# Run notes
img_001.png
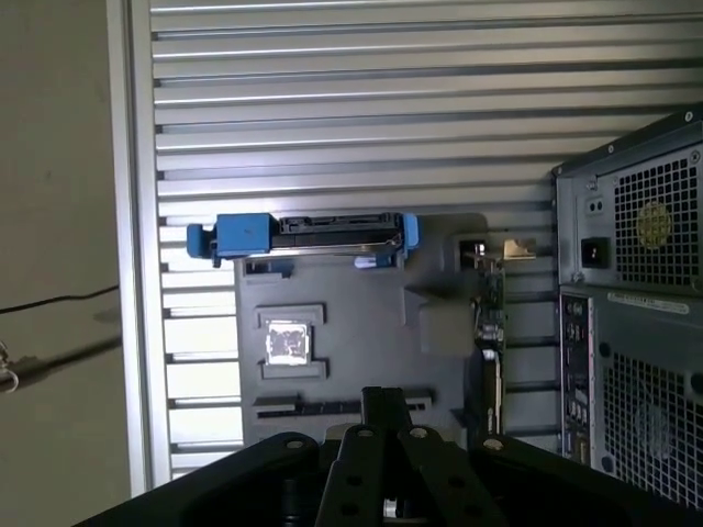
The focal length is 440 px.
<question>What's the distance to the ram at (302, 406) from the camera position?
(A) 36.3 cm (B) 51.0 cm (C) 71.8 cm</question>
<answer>(A)</answer>
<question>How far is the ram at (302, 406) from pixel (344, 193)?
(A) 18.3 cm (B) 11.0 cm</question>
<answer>(A)</answer>
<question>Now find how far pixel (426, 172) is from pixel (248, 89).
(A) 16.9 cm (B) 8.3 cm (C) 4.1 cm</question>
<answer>(A)</answer>
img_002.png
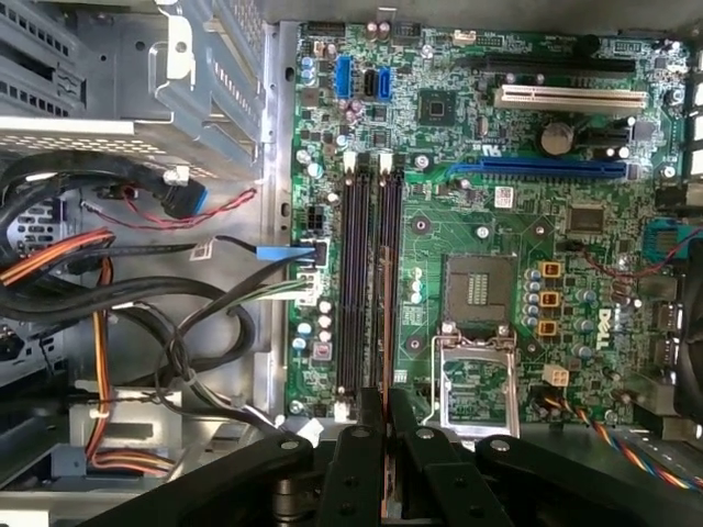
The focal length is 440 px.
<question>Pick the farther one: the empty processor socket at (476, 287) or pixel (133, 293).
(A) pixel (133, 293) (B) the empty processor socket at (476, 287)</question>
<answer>(B)</answer>
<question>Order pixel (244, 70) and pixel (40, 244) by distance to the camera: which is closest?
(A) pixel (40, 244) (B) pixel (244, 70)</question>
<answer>(B)</answer>
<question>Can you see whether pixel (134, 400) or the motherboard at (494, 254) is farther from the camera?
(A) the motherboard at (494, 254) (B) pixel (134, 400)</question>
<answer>(A)</answer>
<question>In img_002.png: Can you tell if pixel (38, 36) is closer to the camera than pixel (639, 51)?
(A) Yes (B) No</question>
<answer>(A)</answer>
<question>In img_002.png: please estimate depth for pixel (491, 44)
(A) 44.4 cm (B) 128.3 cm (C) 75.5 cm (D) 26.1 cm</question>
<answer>(D)</answer>
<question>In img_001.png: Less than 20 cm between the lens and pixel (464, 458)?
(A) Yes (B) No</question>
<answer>(A)</answer>
